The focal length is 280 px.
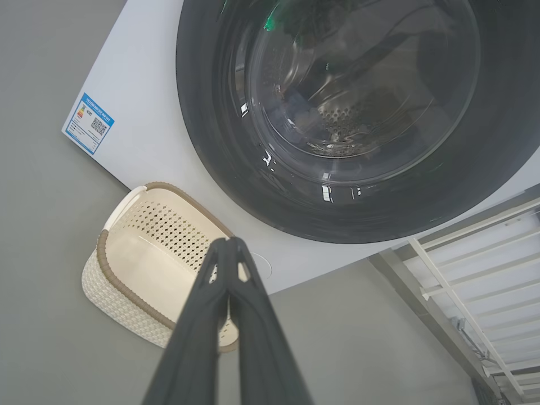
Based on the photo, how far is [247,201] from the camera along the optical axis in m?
0.452

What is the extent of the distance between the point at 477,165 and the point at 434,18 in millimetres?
183

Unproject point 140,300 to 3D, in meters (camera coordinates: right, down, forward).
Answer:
(-0.159, 0.122, 0.324)

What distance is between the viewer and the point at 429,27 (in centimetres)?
33.8

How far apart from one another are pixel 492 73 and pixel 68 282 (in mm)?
619

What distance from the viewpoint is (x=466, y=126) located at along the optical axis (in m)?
0.371

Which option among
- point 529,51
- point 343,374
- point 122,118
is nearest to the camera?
point 529,51

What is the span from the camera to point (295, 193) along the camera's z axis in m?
0.450

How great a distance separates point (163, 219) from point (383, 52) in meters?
0.452

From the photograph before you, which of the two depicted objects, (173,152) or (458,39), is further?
(173,152)

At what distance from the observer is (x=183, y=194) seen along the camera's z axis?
50.2cm

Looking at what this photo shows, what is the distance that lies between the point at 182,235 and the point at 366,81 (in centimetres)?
41.9

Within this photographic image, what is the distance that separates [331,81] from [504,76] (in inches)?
7.64

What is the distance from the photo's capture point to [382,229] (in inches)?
17.12

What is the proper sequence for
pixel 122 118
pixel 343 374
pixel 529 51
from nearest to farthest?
pixel 529 51 → pixel 122 118 → pixel 343 374

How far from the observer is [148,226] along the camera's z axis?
529 millimetres

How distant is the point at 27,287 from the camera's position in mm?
329

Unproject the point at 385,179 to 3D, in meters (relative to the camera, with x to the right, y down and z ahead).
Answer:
(0.170, -0.035, 0.429)

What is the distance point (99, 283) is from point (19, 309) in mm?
118

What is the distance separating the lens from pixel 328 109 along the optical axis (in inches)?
16.14

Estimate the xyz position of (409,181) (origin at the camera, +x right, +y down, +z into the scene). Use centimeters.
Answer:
(19.8, -2.9, 41.6)

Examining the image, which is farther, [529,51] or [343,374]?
[343,374]

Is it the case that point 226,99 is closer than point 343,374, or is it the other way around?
point 226,99
